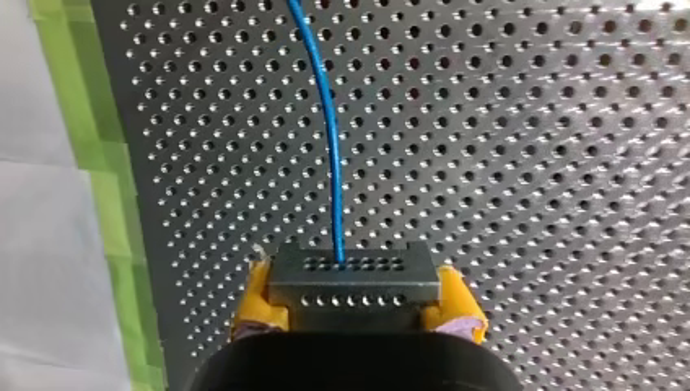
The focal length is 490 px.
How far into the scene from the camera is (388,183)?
14.63 inches

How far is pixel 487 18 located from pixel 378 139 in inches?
4.21

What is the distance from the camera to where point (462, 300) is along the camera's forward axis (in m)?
0.13

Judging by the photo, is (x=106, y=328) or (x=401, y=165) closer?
(x=401, y=165)

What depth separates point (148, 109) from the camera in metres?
0.38

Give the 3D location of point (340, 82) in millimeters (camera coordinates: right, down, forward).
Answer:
(-4, -91, 350)

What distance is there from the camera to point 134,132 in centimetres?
39.4

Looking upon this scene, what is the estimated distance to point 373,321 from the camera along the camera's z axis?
12.7cm

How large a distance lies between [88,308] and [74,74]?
0.765 feet

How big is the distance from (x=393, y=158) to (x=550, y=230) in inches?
5.09

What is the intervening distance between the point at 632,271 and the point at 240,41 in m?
0.33

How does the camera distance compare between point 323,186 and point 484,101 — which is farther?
point 323,186

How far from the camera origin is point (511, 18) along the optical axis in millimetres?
312

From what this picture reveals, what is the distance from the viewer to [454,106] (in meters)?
0.34

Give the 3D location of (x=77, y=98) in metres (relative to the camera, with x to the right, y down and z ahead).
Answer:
(-0.214, -0.088, 0.391)

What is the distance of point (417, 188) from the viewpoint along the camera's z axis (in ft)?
1.21

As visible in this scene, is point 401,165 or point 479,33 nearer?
point 479,33

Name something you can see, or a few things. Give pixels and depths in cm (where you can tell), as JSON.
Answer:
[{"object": "blue cable", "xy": [334, 139]}, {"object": "black connector", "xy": [350, 282], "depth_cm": 12.5}]
